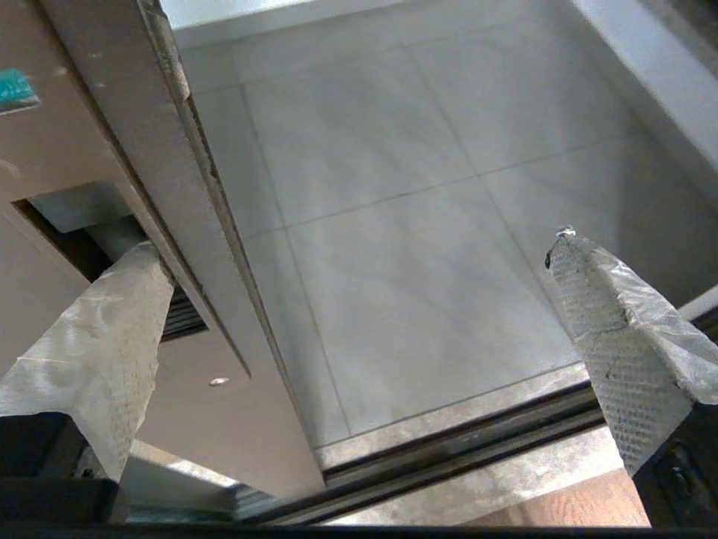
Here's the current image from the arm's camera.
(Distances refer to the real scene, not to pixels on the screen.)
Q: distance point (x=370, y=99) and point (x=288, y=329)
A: 85 cm
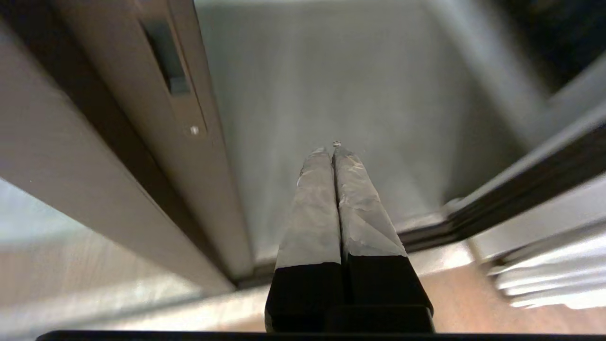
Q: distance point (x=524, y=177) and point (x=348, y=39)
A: 130 cm
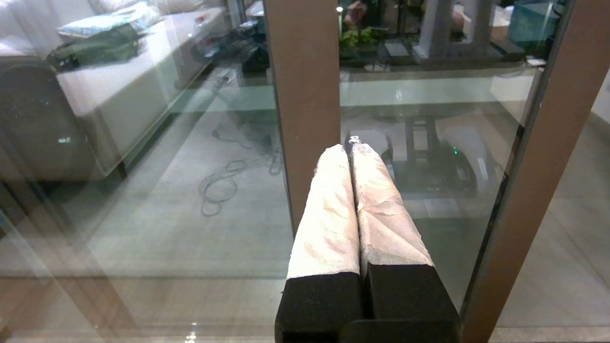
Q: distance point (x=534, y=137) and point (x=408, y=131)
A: 20 cm
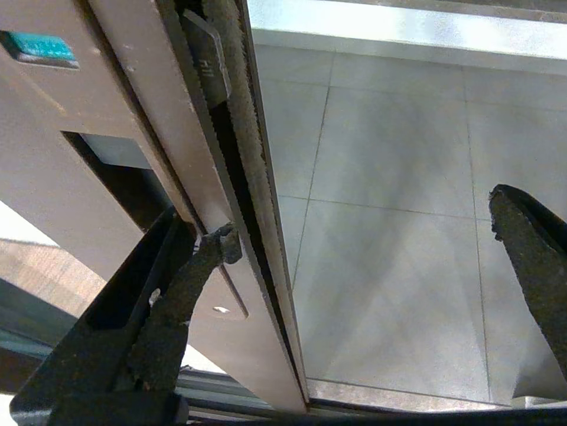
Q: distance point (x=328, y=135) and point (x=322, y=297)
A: 65 cm
